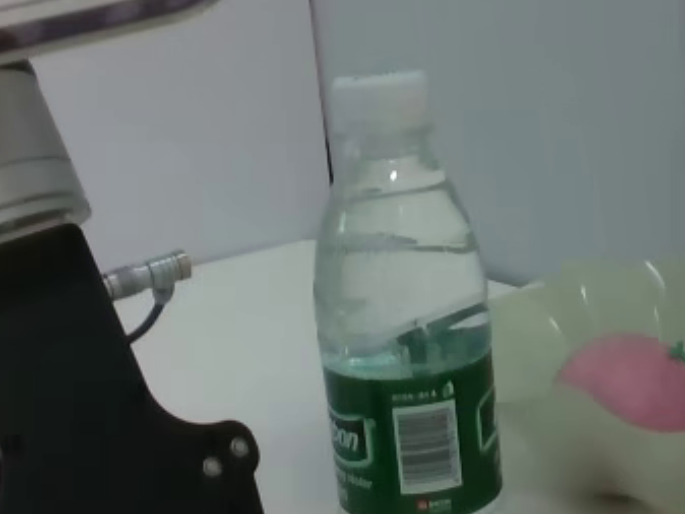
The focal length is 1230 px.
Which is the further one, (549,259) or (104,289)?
(549,259)

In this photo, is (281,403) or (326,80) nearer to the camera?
(281,403)

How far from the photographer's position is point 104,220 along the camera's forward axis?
2.948ft

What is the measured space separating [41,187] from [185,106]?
611mm

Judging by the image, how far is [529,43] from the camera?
730 millimetres

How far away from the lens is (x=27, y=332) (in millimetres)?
310

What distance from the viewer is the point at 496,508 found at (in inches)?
16.78

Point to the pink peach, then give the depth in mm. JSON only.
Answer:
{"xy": [639, 382], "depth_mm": 454}

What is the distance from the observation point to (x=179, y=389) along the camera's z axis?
2.205ft

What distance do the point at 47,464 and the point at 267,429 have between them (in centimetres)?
29.5

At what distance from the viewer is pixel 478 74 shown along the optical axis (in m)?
0.78

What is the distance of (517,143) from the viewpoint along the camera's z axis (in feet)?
2.50

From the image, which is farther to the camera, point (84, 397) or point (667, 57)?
point (667, 57)

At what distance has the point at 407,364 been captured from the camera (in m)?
0.40

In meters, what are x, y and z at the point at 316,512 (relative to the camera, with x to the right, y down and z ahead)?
(-0.011, 0.105, 0.504)

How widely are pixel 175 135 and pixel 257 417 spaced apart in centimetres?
35.0

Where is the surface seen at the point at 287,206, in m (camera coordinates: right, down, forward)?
(-0.043, -0.040, 0.970)

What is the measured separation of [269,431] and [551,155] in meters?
0.26
